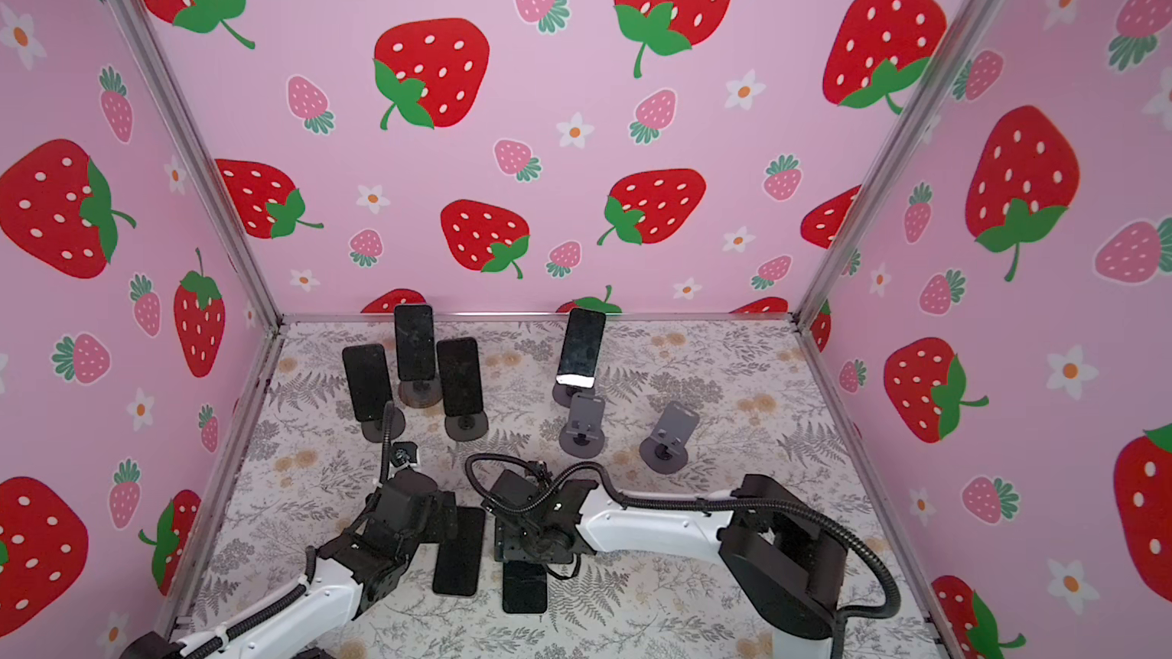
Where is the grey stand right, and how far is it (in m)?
(678, 423), 0.951 m
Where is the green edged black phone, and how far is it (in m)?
(579, 361), 1.034 m
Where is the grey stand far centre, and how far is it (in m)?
(562, 391), 1.106 m
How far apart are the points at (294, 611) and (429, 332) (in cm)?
57.8
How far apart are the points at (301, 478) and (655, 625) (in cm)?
63.6
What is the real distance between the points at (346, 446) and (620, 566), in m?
0.524
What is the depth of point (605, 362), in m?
1.159
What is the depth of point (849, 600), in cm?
85.4
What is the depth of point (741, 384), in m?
1.123
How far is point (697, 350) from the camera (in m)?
1.179
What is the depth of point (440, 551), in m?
0.900
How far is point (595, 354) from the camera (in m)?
1.028
